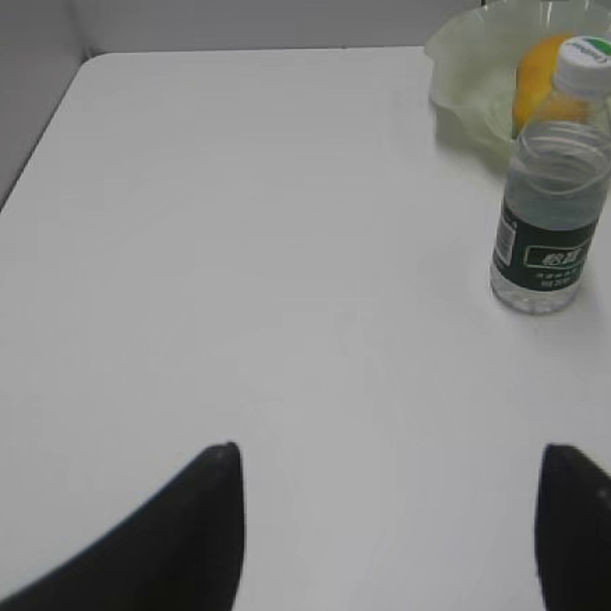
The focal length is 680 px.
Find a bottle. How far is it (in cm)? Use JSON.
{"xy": [565, 147], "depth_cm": 36.2}
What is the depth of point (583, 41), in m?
0.347
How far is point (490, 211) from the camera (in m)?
0.518
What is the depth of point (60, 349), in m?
0.437
